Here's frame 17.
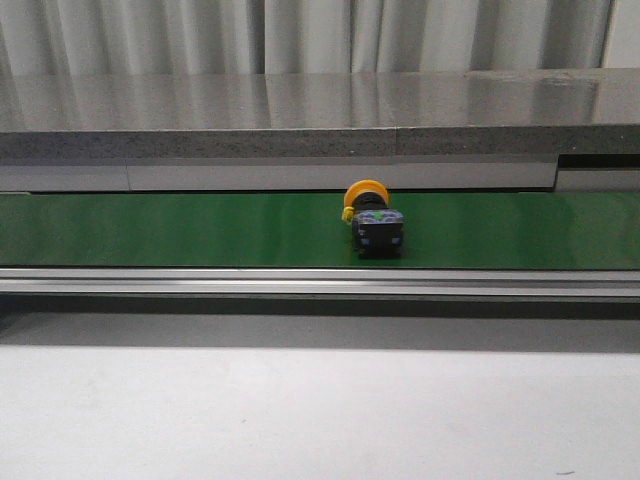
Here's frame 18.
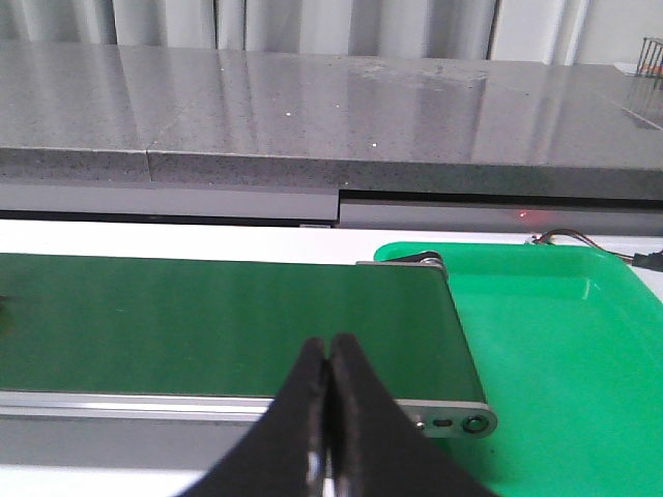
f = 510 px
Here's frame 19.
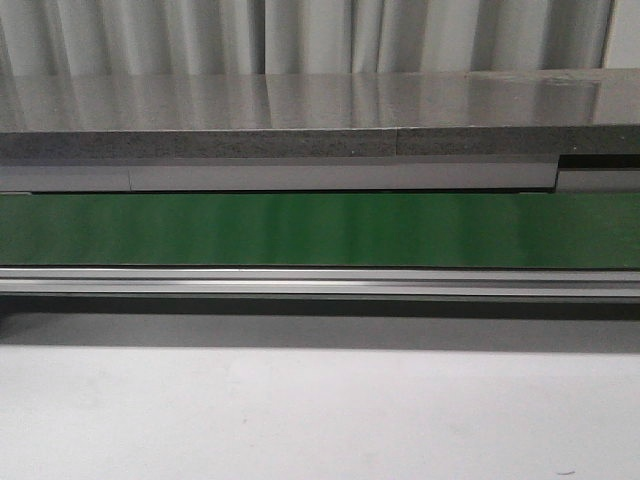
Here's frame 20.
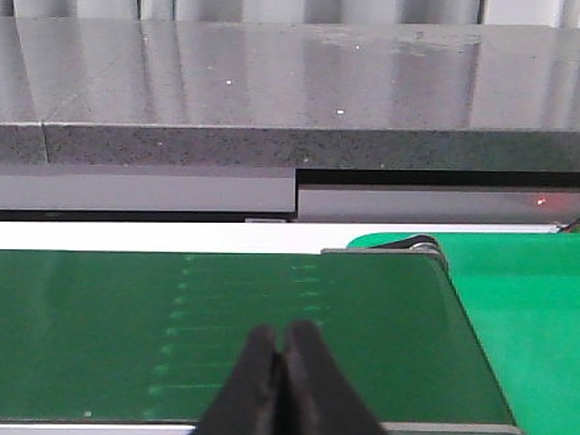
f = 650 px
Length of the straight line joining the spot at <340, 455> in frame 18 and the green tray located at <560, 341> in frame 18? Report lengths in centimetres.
44.3
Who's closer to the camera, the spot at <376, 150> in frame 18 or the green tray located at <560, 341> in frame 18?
green tray located at <560, 341> in frame 18
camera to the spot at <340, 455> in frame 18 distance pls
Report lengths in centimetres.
8.3
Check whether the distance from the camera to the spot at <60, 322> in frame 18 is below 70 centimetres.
Yes
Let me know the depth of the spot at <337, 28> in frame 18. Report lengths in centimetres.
108.2
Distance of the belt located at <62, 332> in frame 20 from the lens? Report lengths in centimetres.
33.5
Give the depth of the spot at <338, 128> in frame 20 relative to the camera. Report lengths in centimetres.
57.2
